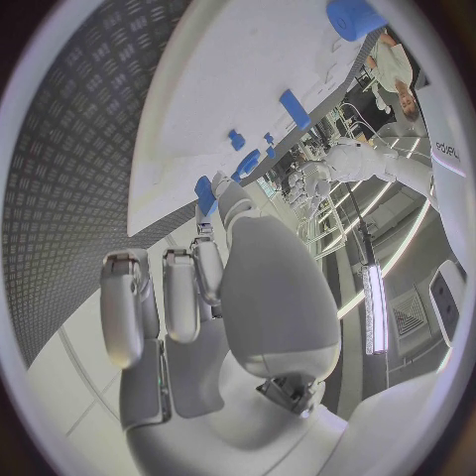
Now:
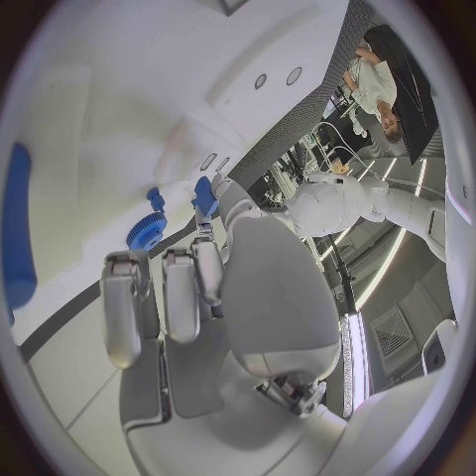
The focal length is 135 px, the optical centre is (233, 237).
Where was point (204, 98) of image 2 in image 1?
[300, 97]
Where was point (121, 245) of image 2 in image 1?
[233, 166]
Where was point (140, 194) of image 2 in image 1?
[262, 133]
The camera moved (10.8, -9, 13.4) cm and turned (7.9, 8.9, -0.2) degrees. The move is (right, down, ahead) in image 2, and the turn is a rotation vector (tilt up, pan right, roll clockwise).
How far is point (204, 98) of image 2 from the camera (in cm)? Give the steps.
Match in image 1: (300, 97)
Lens distortion: too large to triangulate
Depth by eye ≈ 7.5 cm
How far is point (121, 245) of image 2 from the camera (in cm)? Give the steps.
Match in image 1: (233, 166)
Lens distortion: too large to triangulate
Depth by eye ≈ 14.4 cm
